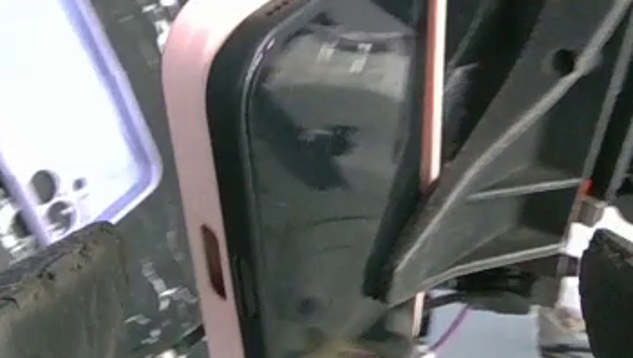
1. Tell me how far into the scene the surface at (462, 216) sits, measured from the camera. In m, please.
Around 0.214 metres.
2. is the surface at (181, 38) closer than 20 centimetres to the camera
Yes.
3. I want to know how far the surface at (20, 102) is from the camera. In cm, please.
Around 35.9 centimetres.
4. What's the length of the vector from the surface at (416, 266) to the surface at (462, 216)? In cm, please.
Around 2.1 centimetres.
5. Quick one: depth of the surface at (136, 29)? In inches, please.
Around 16.4 inches.
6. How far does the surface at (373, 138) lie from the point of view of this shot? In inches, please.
Around 6.8 inches.
